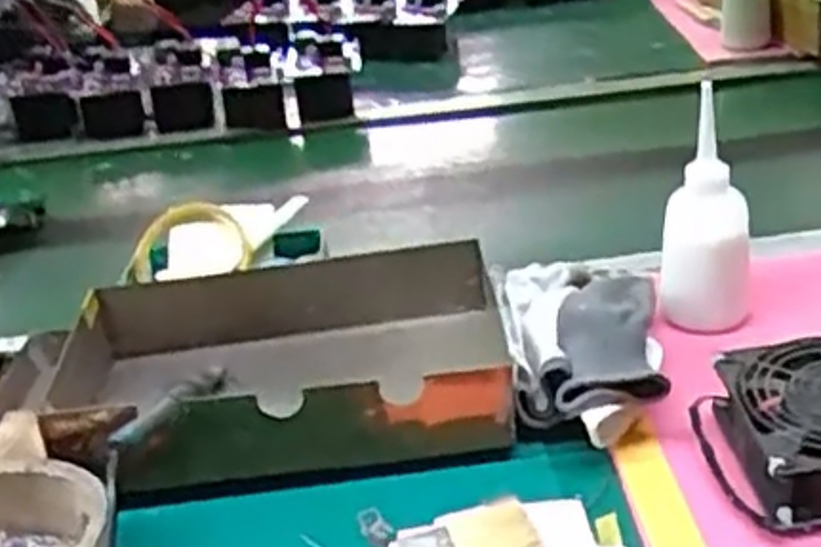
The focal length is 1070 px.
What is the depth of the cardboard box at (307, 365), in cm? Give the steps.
Edges: (45, 403), (506, 342)
Physical span ~ 30.6 cm
Span in pixels = sqrt((506 - 45)**2 + (403 - 342)**2) = 465 px
Distance = focal length * physical span / span in pixels = 1070 * 30.6 / 465 = 70.4 cm
